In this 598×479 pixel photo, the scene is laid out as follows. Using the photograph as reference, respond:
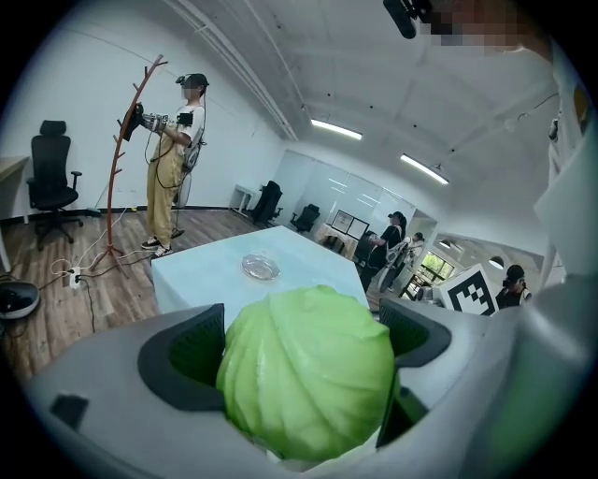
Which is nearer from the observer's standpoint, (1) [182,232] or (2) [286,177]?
(1) [182,232]

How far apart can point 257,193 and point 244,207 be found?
547mm

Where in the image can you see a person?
(170, 159)

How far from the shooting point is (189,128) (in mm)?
828

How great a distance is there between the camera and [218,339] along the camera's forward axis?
0.076 meters

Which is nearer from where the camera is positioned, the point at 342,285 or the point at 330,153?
the point at 342,285

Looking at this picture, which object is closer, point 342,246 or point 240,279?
point 240,279

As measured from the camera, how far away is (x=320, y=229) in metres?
3.601

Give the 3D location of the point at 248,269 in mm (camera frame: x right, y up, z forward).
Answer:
(-202, -128, 514)

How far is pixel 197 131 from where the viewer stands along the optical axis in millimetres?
923

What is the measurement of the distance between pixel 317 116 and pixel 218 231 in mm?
3927

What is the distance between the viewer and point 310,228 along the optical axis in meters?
3.950

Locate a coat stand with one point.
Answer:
(112,181)

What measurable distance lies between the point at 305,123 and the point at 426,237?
534.9 cm

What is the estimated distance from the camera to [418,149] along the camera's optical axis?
276.2cm

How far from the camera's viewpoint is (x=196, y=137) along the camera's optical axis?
0.951 meters

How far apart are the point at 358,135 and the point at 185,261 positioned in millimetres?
3678

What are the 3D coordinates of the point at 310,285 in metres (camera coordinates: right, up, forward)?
(0.046, -0.228, 0.632)

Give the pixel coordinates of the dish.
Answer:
(262, 268)

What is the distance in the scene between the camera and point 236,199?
12.105 feet

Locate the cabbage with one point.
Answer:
[308,371]
